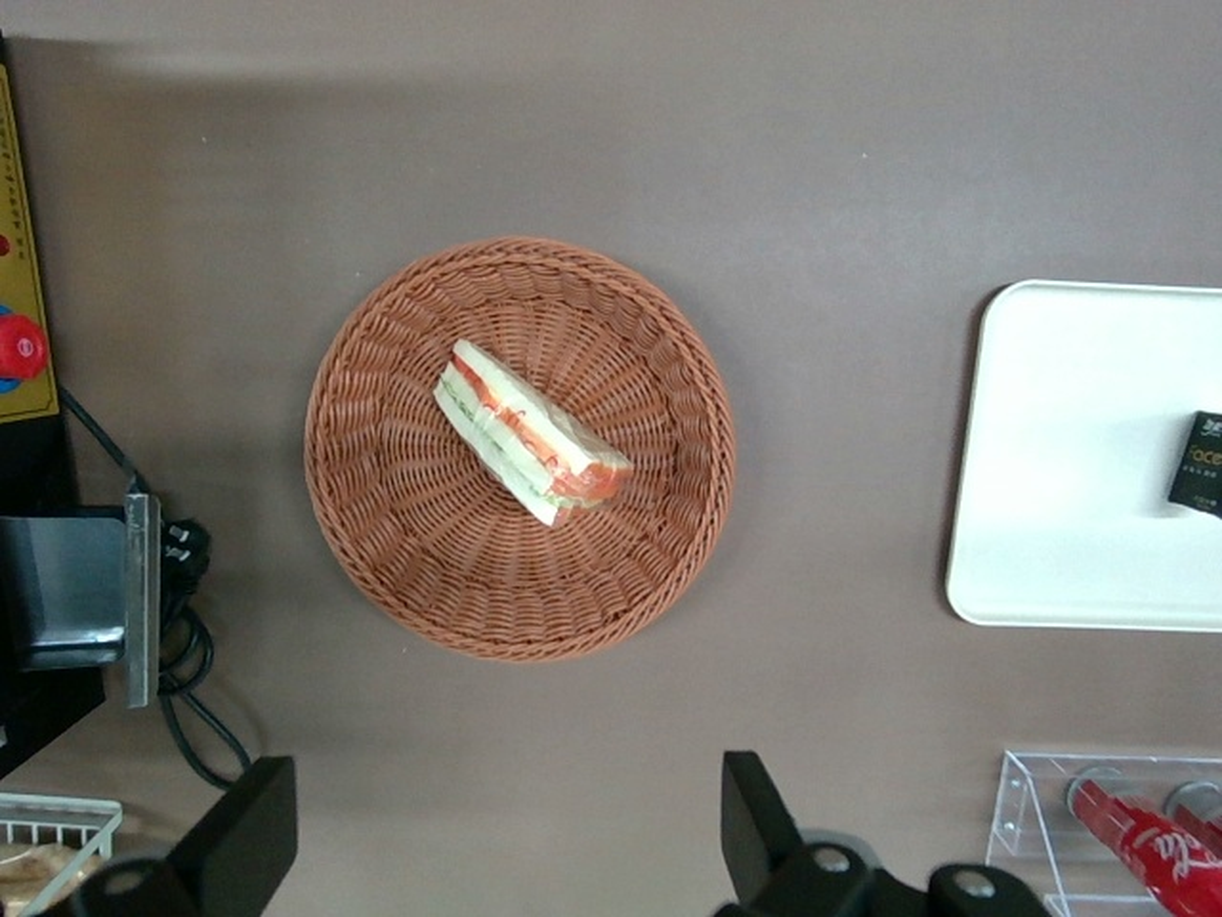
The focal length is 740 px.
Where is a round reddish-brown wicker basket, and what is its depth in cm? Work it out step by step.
Pixel: (380, 514)
Edge pixels: (304, 449), (734, 449)
Apparent span = 734 - 304 = 430 px
Actual span ≈ 29.6 cm
Distance from the camera = focal length · actual span / apparent span = 740 · 29.6 / 430 = 50.9 cm
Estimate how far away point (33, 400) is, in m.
0.518
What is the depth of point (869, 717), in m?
0.611
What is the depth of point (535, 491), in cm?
45.0
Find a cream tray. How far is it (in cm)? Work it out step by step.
Pixel: (1070, 478)
Edge pixels: (1082, 626), (1093, 283)
Apparent span = √((1093 - 1082)² + (626 - 283)²) = 343 px
Actual span ≈ 27.1 cm
Distance from the camera = focal length · actual span / apparent span = 740 · 27.1 / 343 = 58.5 cm
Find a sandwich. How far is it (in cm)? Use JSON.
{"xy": [531, 438], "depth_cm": 45.7}
